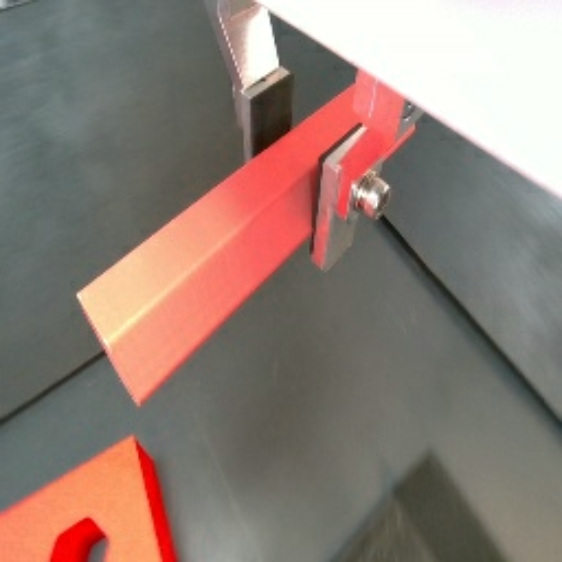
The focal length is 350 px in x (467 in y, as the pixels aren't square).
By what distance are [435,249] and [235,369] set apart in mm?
219

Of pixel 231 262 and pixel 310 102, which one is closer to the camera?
pixel 231 262

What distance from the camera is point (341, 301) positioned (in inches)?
13.40

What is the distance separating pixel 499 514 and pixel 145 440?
0.918 feet

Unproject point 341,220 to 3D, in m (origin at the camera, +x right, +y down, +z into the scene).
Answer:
(0.027, -0.019, 0.136)

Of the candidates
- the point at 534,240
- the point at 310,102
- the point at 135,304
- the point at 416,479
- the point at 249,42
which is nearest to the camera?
the point at 135,304

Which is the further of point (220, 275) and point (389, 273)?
point (389, 273)

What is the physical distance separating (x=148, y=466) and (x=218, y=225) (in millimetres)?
189

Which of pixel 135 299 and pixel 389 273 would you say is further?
pixel 389 273

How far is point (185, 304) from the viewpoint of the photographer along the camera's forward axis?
108 mm

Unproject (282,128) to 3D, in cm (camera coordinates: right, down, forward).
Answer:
(0.3, -5.0, 14.9)

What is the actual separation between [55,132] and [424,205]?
0.341 m

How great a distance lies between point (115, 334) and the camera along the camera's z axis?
9.5 centimetres

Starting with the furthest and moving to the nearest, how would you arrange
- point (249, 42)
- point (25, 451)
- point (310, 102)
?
1. point (310, 102)
2. point (25, 451)
3. point (249, 42)

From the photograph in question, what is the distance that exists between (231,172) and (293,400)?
17.1 centimetres

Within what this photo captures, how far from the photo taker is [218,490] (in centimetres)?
26.3

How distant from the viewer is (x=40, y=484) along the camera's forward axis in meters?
0.262

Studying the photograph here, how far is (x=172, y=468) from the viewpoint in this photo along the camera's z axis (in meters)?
0.269

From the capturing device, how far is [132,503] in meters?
0.213

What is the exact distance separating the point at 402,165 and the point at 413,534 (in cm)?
26.6

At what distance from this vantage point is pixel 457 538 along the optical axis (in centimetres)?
23.1

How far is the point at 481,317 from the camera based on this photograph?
320 mm

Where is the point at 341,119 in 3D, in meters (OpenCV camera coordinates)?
(0.029, -0.054, 0.150)
